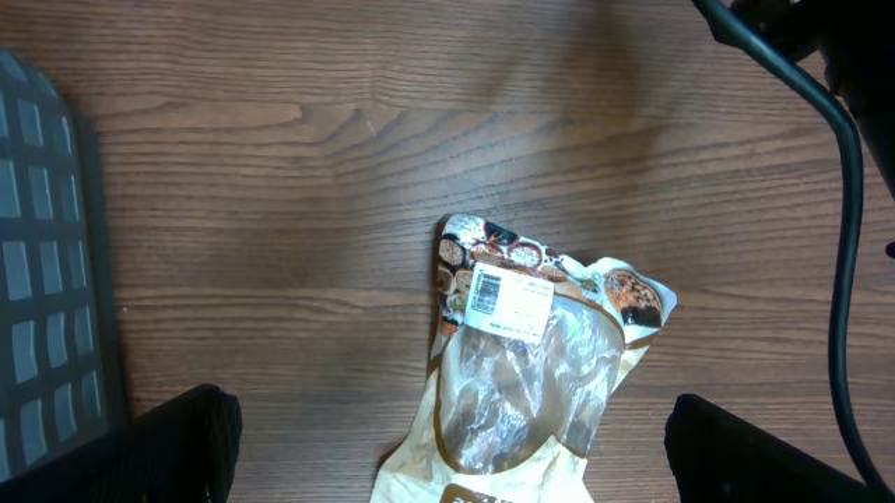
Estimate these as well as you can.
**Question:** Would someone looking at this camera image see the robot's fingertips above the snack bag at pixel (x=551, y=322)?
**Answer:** Nope.

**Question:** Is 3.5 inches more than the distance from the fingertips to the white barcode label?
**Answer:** Nope.

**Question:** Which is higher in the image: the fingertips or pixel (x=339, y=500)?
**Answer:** The fingertips.

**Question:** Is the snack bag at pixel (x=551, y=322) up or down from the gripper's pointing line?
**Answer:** Down.

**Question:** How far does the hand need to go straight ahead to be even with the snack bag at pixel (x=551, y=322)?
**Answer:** 6 inches.

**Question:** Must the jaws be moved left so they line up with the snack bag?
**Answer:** Nope.

